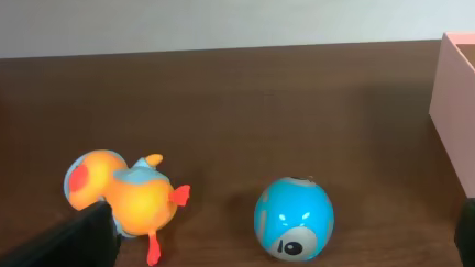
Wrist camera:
Prompt: To stack the orange toy @ <139, 192> on top of the ball @ <293, 208>, which way across the picture must the orange toy @ <139, 192> be moved, left or right?
Response: right

Prompt: As the camera sees it, on which side, right or left, is the orange toy @ <139, 192> free to be touched without a sideways swipe also catching the ball @ <293, 208>?
Response: left

